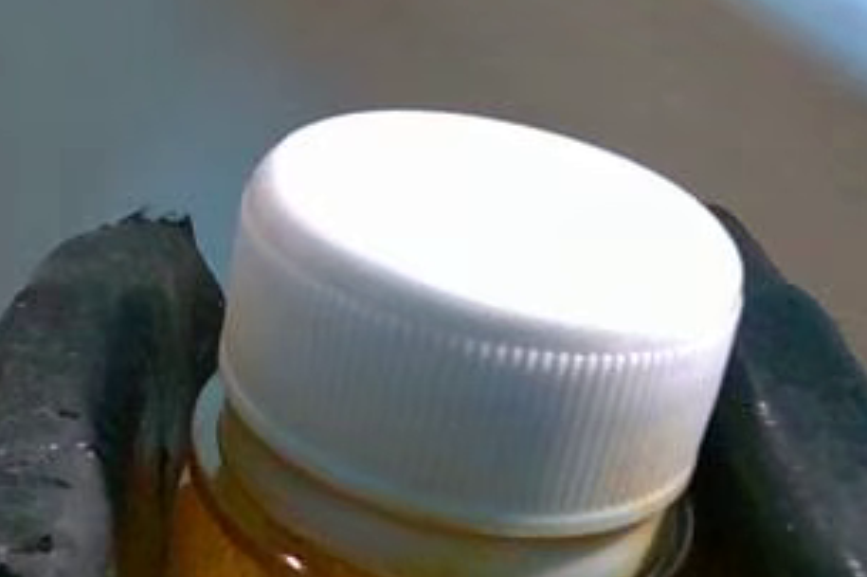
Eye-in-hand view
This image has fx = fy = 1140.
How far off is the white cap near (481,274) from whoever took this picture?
The white cap near (481,274) has a depth from the camera of 6.2 centimetres.
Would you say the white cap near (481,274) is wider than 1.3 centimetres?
Yes.
